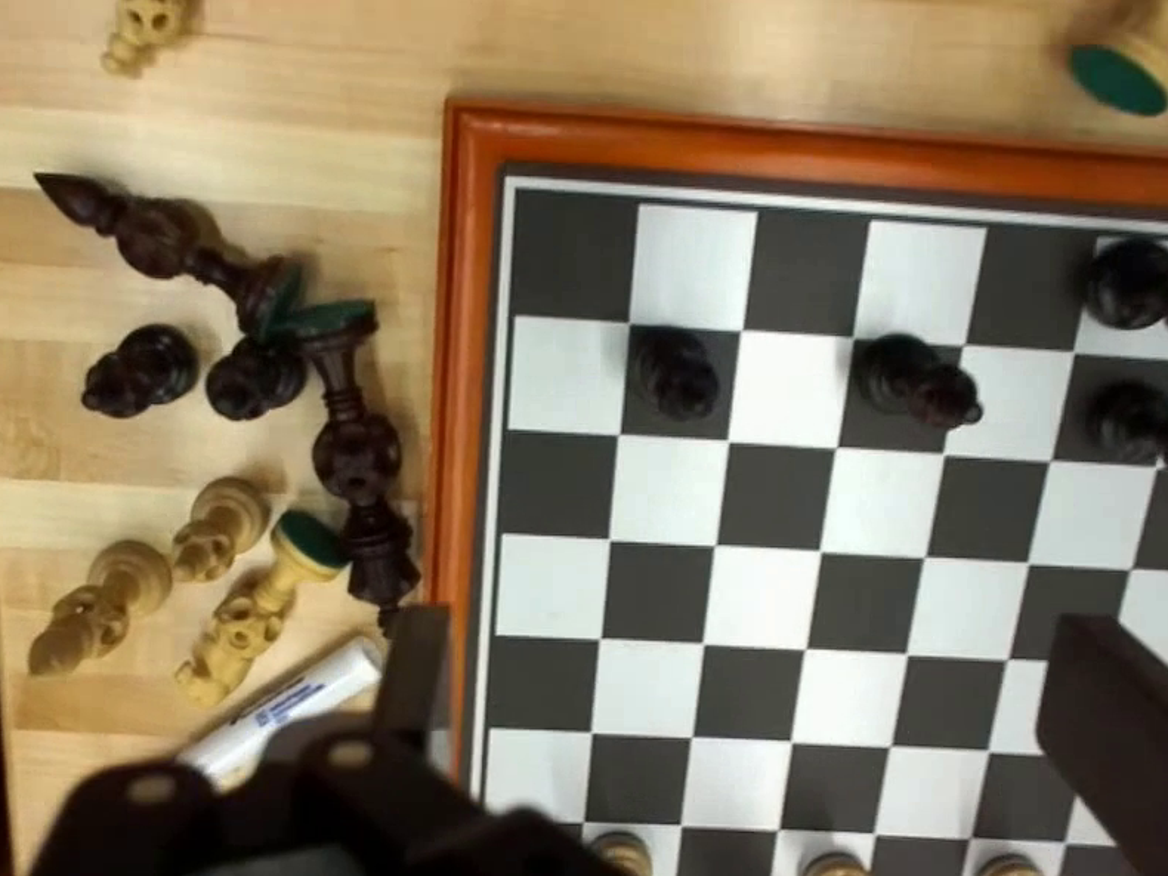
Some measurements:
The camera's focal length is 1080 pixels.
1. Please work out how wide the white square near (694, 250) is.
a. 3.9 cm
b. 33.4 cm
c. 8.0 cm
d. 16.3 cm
a. 3.9 cm
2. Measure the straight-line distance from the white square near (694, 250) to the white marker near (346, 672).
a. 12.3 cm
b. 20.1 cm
b. 20.1 cm
